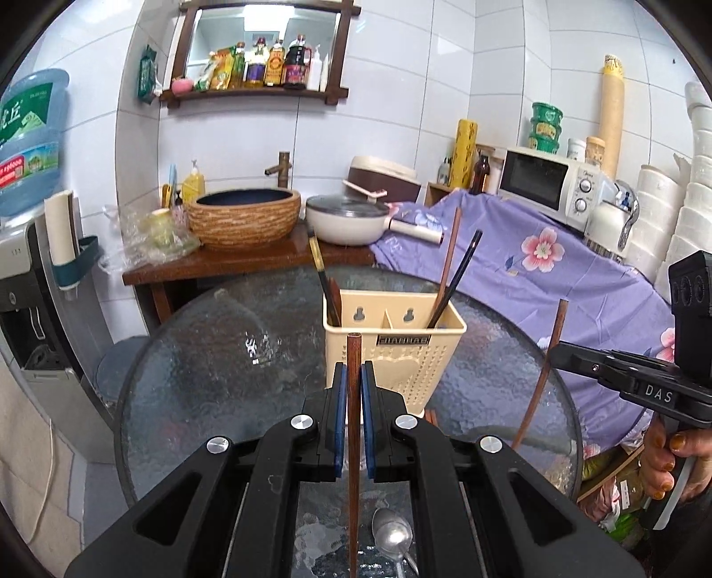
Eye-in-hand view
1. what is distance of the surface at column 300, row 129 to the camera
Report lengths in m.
about 0.964 m
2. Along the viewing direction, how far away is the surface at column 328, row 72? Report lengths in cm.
about 83.7 cm
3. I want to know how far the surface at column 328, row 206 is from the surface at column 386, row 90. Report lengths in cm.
about 71.9 cm
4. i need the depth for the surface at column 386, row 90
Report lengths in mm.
about 973 mm
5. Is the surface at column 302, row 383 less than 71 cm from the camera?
yes
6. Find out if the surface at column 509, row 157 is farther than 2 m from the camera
no
